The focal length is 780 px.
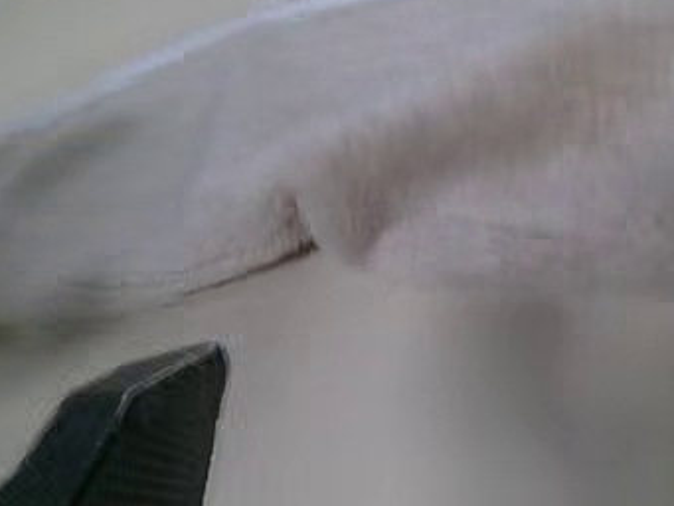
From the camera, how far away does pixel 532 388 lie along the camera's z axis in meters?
0.13

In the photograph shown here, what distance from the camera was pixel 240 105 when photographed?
0.801 ft

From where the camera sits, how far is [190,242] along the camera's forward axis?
8.75 inches

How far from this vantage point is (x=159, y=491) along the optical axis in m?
0.08

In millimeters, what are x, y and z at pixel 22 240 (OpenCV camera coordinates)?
(-119, -4, 313)

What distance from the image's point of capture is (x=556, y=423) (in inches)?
4.83

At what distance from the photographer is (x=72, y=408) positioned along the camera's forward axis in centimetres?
7.6

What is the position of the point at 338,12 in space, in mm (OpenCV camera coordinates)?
(1, -68, 228)

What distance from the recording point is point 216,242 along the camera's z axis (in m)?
0.21

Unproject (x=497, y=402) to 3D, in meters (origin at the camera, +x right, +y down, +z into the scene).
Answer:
(0.028, 0.026, 0.132)

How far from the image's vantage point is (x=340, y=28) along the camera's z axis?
0.734 feet

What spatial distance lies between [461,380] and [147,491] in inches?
2.97

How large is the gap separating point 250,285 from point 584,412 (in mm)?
98

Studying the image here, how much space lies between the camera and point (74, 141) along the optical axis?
31.8 cm
